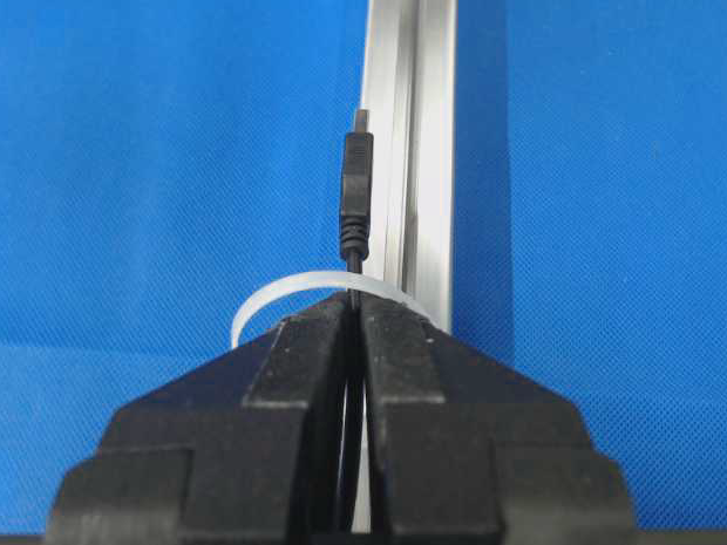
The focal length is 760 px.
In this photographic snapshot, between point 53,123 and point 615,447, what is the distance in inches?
8.44

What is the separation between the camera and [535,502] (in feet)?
0.23

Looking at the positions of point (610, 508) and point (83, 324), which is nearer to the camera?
point (610, 508)

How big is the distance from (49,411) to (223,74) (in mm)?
134

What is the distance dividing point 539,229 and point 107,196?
0.475 ft

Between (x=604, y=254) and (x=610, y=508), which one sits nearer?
(x=610, y=508)

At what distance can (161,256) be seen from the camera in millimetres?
245

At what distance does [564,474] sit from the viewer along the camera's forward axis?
0.07m

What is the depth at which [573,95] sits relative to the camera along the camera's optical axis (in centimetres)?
28.1

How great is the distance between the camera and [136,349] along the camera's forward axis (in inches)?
9.07

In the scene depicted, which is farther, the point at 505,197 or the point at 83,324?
the point at 505,197

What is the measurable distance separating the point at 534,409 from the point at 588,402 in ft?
0.51

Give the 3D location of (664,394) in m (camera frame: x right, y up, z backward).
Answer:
(0.090, -0.037, -0.229)

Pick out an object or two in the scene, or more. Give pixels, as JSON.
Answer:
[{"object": "wire", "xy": [354, 208]}]

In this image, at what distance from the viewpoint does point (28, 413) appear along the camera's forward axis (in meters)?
0.22

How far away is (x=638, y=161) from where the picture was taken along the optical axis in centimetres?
26.8

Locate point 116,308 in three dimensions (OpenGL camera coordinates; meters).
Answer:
(-0.077, -0.011, -0.236)

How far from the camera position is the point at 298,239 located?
0.25m
